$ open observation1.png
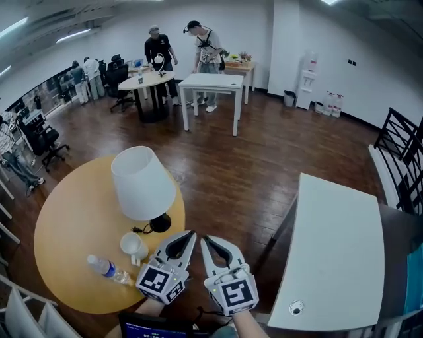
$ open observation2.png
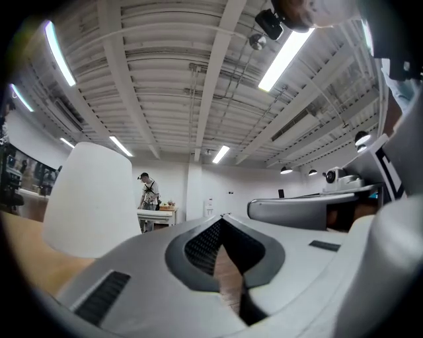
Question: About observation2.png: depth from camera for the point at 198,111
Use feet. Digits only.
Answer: 7

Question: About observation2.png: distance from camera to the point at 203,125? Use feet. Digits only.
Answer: 7

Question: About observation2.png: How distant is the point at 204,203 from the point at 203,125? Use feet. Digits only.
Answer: 9

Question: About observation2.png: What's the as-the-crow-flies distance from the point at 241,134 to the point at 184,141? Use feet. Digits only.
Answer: 6

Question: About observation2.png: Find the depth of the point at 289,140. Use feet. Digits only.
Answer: 9

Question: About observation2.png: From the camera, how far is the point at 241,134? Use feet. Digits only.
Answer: 10

